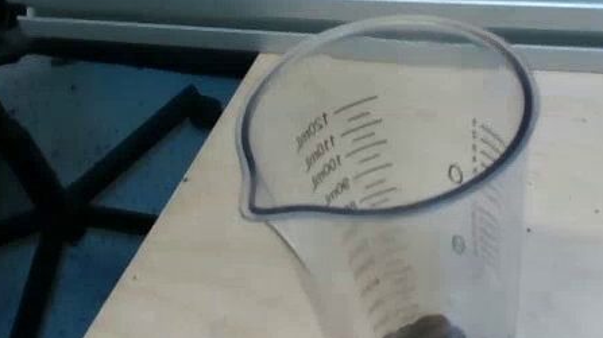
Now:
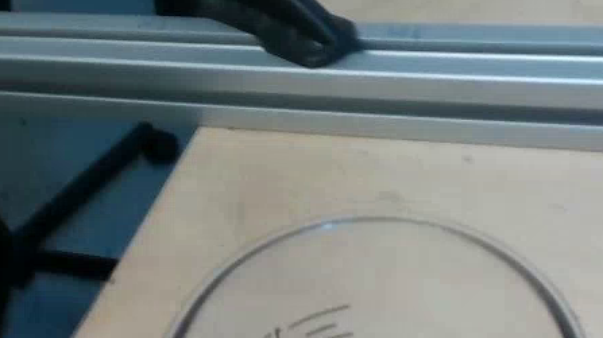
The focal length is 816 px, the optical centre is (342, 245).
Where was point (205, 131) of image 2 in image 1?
[263, 56]
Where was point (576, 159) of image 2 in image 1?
[600, 80]
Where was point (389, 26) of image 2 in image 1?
out of view
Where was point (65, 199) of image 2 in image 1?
[114, 159]
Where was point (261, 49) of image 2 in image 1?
out of view
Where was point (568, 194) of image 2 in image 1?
[591, 110]
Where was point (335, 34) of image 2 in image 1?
out of view
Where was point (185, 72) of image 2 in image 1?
[247, 0]
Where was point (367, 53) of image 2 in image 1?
out of view
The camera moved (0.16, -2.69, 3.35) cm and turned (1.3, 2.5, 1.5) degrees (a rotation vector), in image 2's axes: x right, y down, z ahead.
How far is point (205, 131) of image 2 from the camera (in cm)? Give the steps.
Same point in image 1: (263, 56)
Lens distortion: small
With the camera's turn undone = (263, 56) rotated by (-1.3, -2.5, -1.5) degrees = (223, 77)
Shift in y = 77 − 131 = -54 px
Pixels from centre = 77 − 245 = -168 px
Depth = (focal length × move down − pixels from centre × move ahead) / shift = (816 × (-2.69) − (-168) × 3.35) / (-54) = (-2195.04 − (-562.8)) / (-54) = -1632.24 / (-54) = 30.2 cm
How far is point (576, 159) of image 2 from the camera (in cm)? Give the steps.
Same point in image 1: (600, 80)
Lens distortion: small
With the camera's turn undone = (600, 80) rotated by (-1.3, -2.5, -1.5) degrees = (556, 95)
Shift in y = 95 − 159 = -64 px
Pixels from centre = 95 − 245 = -150 px
Depth = (focal length × move down − pixels from centre × move ahead) / shift = (816 × (-2.69) − (-150) × 3.35) / (-64) = (-2195.04 − (-502.5)) / (-64) = -1692.54 / (-64) = 26.4 cm
